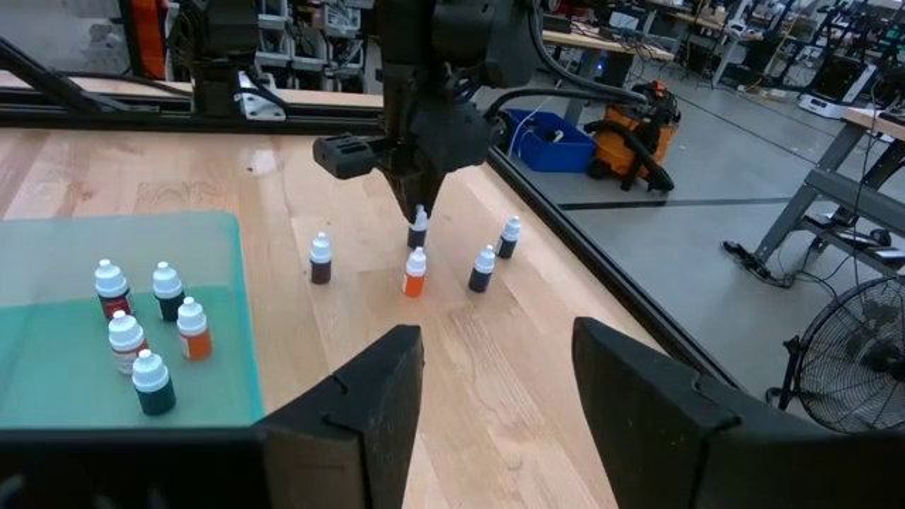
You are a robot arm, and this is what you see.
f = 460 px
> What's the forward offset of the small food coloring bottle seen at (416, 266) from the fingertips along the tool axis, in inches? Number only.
10.9
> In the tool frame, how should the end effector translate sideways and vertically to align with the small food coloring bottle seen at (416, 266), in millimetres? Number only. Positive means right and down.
(-45, 93)
